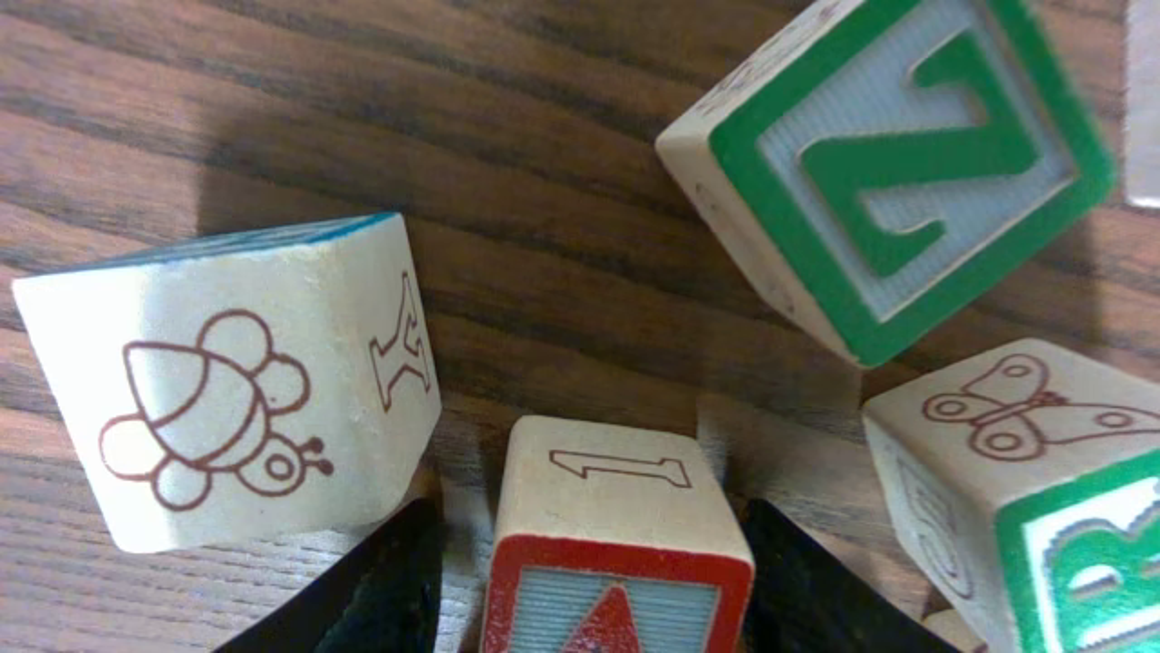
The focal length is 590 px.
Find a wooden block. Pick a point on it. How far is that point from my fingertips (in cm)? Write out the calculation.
Where the fingertips would meet: at (577, 535), depth: about 9.5 cm
Wooden block: at (622, 561), depth: about 6.3 cm
Ahead = object depth - fingertip depth = 6.3 - 9.5 = -3.2 cm
Right of the fingertips: about 0.5 cm
Down from the fingertips: about -0.8 cm
Total distance = sqrt(ahead^2 + right^2 + down^2) = sqrt((-3.2)^2 + 0.5^2 + (-0.8)^2) = 3.3 cm
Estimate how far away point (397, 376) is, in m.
0.068
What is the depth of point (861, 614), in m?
0.063
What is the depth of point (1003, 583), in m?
0.068
